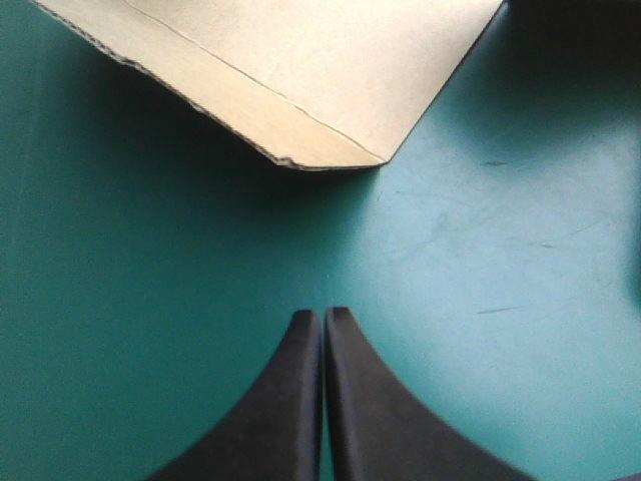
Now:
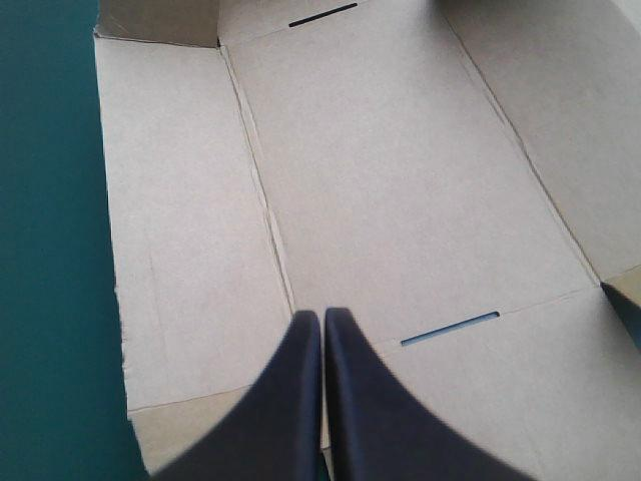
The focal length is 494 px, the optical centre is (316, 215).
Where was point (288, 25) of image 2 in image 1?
out of view
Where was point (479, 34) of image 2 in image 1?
out of view
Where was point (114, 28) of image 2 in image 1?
out of view
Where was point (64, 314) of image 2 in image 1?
out of view
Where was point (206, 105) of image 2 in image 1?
out of view
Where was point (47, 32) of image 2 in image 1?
out of view
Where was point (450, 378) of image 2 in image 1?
[463, 320]
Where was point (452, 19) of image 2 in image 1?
out of view
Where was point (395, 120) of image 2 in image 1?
out of view
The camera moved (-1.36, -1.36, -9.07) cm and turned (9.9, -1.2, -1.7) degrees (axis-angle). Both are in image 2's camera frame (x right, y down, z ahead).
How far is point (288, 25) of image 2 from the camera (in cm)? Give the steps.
Match in image 1: out of view, so can't triangulate
Depth ≈ 40.9 cm
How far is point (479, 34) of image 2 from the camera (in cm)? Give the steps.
Match in image 1: out of view, so can't triangulate
Depth ≈ 37.4 cm
